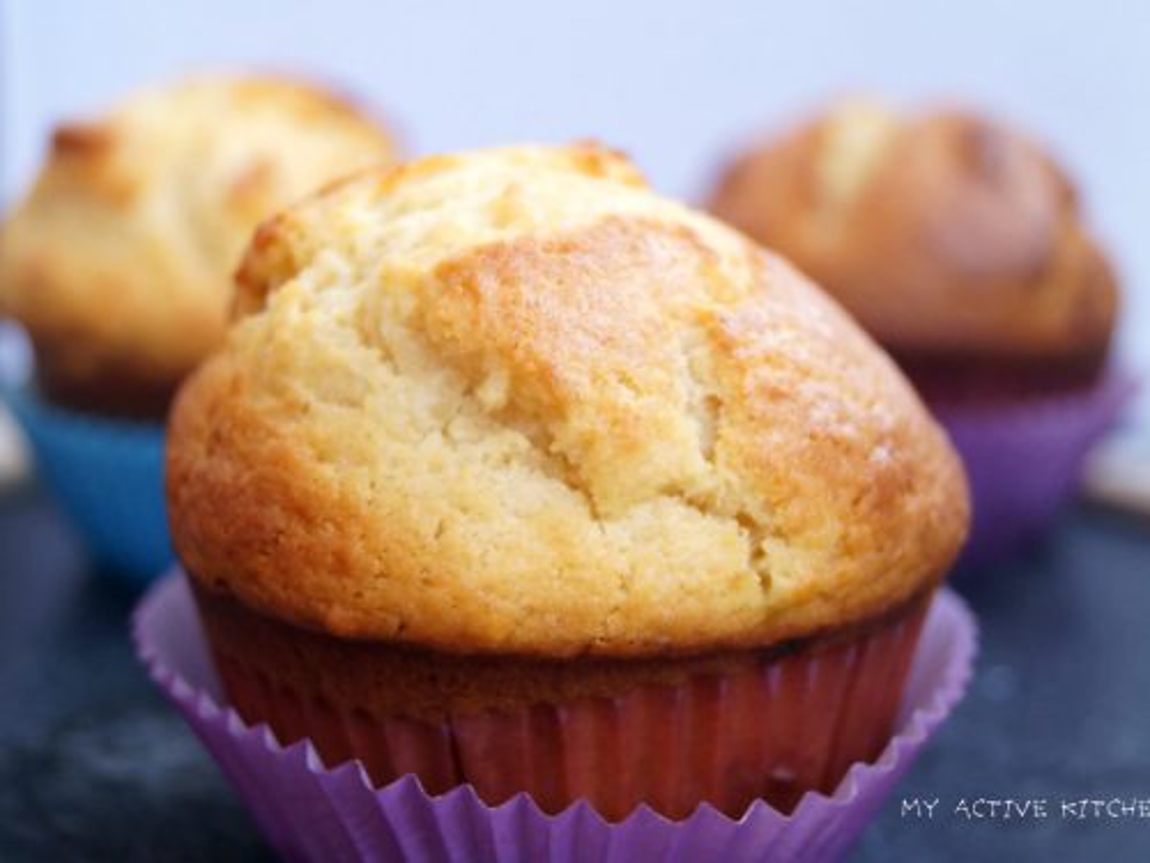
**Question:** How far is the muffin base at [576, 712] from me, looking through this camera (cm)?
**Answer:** 18.9

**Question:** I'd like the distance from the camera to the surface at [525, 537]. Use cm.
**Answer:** 18.4

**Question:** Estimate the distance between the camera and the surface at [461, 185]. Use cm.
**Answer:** 20.4

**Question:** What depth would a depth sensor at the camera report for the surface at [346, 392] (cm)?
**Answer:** 19.2

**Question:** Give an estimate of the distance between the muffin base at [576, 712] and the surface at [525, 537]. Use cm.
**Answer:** 1.7

